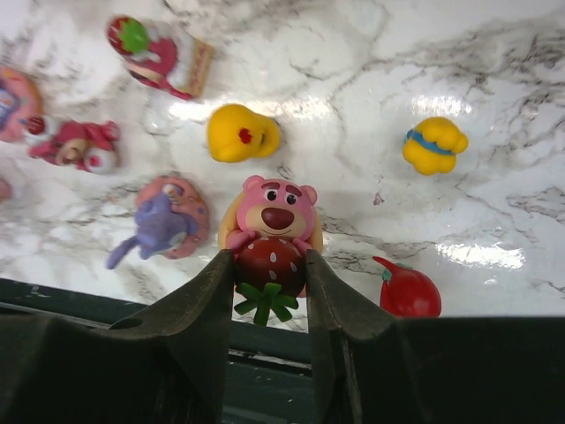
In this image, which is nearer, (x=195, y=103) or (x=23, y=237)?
(x=195, y=103)

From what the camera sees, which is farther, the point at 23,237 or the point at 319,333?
the point at 23,237

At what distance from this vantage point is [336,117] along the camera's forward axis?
0.778 ft

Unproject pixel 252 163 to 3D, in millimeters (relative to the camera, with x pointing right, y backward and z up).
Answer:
(-24, -258, 37)

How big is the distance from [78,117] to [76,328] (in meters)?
0.31

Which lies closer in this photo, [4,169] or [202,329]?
[202,329]

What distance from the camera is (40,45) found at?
0.947 ft

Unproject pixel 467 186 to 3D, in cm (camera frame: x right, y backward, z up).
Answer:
(11.8, -22.3, 1.7)

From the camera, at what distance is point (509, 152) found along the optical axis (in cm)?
21.4

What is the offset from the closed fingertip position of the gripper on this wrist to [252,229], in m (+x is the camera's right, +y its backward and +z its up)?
(-0.009, -0.008, 0.013)

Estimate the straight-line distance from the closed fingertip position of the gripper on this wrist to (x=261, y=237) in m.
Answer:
0.01

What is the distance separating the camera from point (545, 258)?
21.8 cm

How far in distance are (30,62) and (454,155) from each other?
0.34 m

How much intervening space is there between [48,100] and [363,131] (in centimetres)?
26.8

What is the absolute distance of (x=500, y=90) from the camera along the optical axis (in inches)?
8.26

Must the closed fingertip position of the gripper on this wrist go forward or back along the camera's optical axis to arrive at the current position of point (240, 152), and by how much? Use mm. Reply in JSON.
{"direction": "forward", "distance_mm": 55}

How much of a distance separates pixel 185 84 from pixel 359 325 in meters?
0.21

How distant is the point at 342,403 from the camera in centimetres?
6.7

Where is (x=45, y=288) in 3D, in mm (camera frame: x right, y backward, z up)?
(-234, -335, -73)

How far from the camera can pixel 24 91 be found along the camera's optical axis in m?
0.28

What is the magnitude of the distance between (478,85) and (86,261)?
0.34 meters

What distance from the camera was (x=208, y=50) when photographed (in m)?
0.25

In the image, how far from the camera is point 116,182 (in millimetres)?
291

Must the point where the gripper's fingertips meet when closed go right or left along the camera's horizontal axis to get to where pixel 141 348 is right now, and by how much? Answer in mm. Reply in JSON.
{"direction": "left", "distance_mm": 16}

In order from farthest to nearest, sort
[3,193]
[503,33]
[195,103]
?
[3,193] → [195,103] → [503,33]

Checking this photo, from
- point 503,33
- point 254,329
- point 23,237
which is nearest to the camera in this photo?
point 503,33

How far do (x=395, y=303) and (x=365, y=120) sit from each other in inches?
4.70
